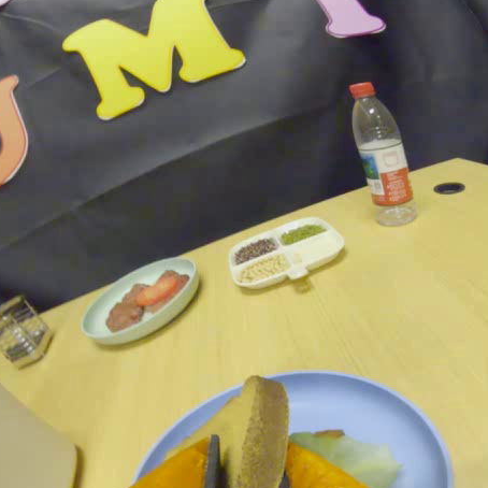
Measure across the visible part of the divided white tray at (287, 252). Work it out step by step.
True span ≈ 17.1 cm
Edges: (231, 275), (339, 233)
Apparent span = sqrt((339 - 231)^2 + (275 - 233)^2) = 116 px
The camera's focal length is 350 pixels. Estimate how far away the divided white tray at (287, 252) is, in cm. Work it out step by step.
Depth = focal length * true span / apparent span = 350 * 17.1 / 116 = 51.6 cm
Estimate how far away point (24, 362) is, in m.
0.486
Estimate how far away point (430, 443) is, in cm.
15.9
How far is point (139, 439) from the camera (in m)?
0.276
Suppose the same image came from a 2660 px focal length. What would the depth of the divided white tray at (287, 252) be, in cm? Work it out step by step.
Depth = focal length * true span / apparent span = 2660 * 17.1 / 116 = 392.1 cm
